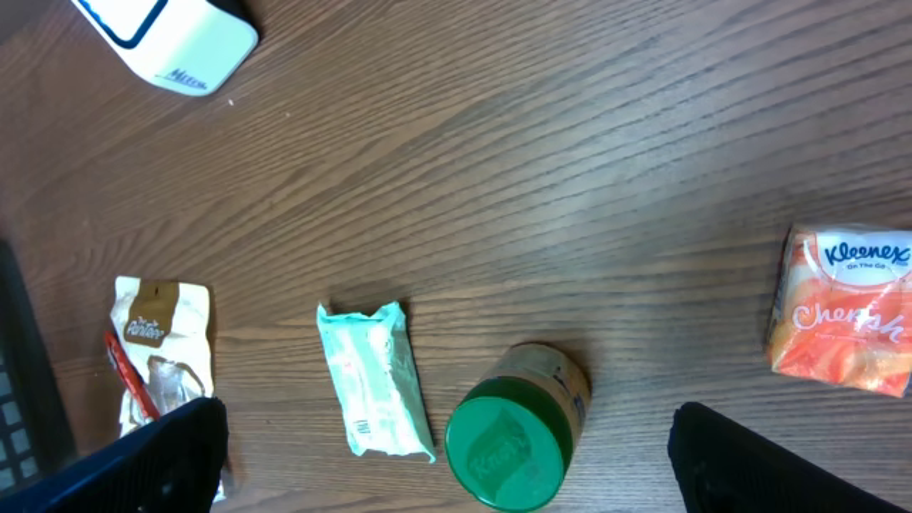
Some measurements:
Prompt: sideways move needed to align with the orange Kleenex pack? [m] Use a full sentence.
Response: The left-right offset of the orange Kleenex pack with respect to the end effector is 0.180 meters right.

Prompt: the green packet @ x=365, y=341 less than 0.3 meters from the end effector fingertips
(Y/N)
Response: Y

Prompt: What is the depth value of the orange Kleenex pack? [m] Tell me briefly.
Response: The depth of the orange Kleenex pack is 0.212 meters.

